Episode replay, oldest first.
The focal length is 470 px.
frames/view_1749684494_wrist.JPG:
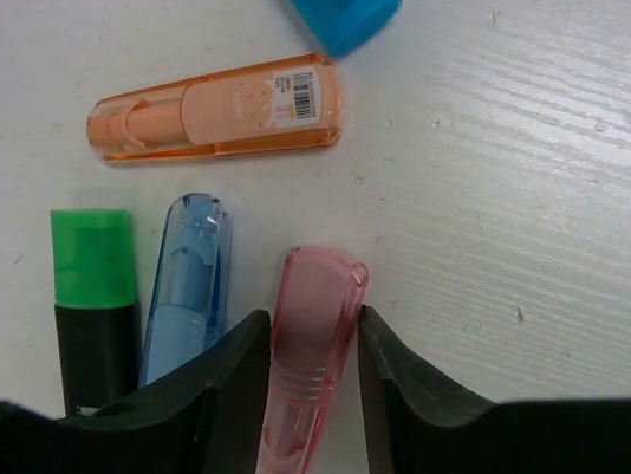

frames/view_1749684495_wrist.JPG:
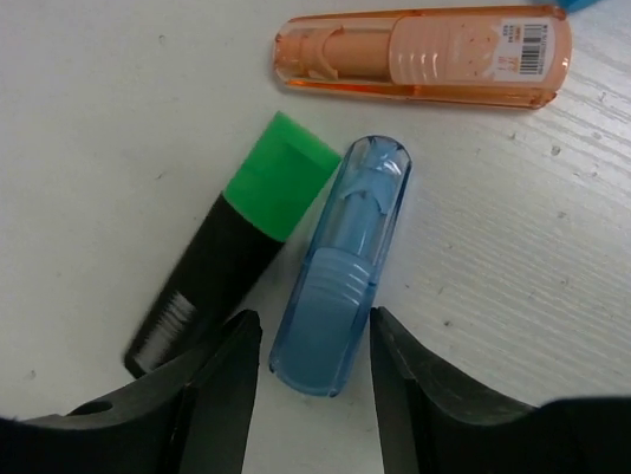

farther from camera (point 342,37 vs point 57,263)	point 57,263
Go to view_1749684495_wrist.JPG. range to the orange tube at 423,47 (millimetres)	133
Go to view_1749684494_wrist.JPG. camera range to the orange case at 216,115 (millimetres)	144
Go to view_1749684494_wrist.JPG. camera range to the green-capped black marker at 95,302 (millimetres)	153
